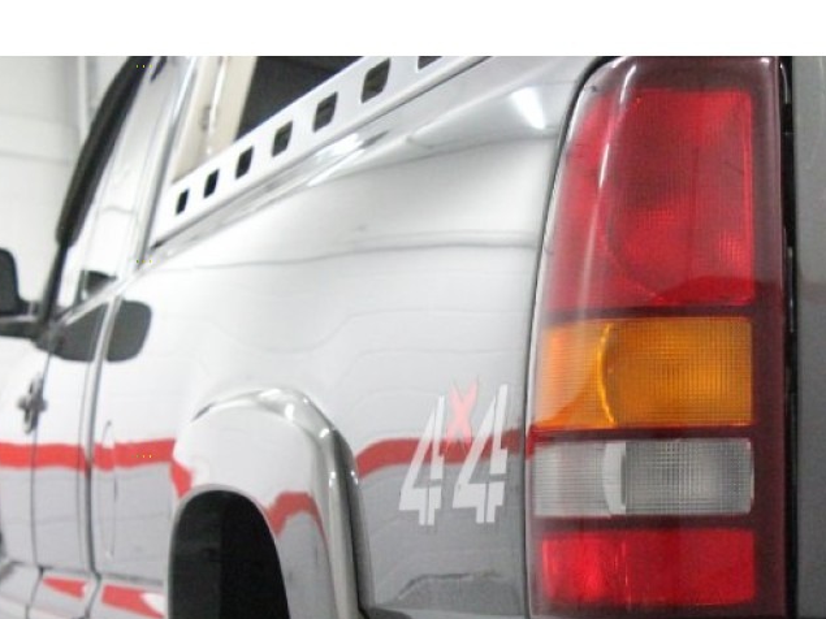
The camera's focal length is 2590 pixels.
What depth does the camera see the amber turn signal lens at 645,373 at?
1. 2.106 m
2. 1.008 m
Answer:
1
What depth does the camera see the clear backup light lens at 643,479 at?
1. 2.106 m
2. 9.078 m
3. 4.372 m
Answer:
1
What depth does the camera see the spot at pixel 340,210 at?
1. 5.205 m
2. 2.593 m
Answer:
2
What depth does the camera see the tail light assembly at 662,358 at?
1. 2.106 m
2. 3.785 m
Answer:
1
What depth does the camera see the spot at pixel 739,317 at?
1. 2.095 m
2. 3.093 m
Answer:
1
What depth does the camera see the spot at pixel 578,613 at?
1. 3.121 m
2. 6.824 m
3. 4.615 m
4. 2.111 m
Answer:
4
